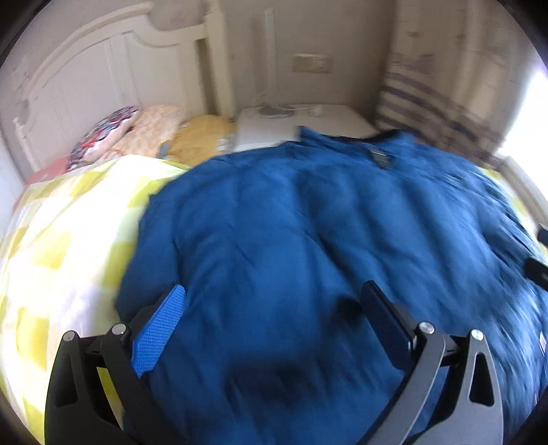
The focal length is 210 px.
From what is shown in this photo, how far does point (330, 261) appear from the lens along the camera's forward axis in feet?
0.423

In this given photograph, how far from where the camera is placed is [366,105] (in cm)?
84.8

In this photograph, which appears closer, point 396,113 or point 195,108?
point 396,113

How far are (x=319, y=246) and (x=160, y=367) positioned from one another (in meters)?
0.125

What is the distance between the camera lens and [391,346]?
0.070m

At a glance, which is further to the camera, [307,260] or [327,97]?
[327,97]

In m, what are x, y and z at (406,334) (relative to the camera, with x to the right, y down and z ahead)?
(0.052, 0.042, 0.062)

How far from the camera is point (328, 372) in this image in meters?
0.086

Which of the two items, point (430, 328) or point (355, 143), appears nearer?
point (430, 328)

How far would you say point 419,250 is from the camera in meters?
0.119

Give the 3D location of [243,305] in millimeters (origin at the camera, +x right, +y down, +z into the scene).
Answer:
(-16, 44, 111)

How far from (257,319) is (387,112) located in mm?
840

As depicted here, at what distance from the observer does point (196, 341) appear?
0.100 metres

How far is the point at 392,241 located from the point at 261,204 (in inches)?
3.93

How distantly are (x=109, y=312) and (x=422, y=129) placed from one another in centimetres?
92.0

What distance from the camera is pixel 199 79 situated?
68.6cm

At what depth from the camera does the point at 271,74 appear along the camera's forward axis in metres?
0.724

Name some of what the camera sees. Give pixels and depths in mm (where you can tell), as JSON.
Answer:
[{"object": "nightstand", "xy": [271, 132], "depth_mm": 659}, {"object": "yellow-checked bedspread", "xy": [69, 223]}]
